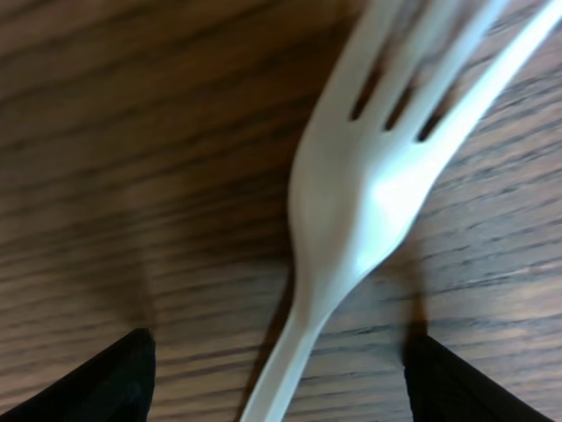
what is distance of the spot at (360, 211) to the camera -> 2.9 inches
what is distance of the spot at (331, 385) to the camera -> 4.1 inches
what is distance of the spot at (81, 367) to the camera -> 2.8 inches
